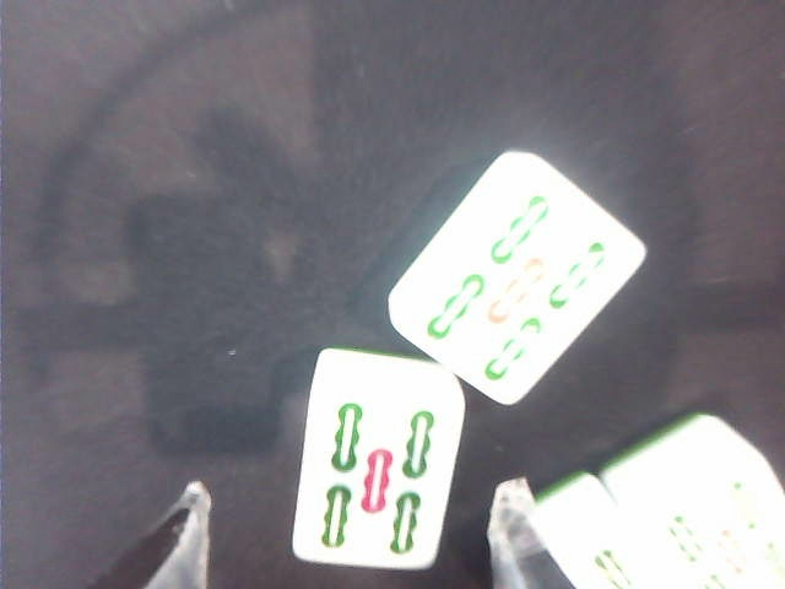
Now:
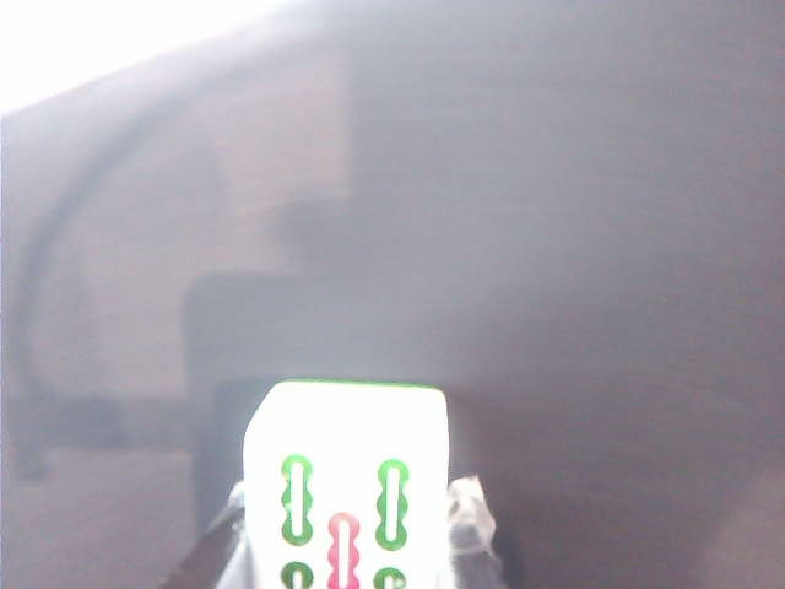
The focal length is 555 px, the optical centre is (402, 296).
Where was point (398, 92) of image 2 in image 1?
out of view
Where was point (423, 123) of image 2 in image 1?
out of view
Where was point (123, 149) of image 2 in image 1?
out of view
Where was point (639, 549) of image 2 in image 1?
hidden
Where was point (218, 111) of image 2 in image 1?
out of view
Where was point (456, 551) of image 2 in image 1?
on the gripper
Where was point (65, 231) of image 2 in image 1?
out of view
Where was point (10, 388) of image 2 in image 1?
out of view
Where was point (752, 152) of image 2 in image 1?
out of view
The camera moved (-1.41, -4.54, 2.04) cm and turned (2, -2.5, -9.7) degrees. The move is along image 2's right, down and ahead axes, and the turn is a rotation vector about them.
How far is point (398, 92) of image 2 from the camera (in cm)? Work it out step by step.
In image 1: out of view, so can't triangulate
Depth by eye: about 10.0 cm
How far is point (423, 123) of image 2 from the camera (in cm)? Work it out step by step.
In image 1: out of view, so can't triangulate
Depth by eye: about 10.1 cm
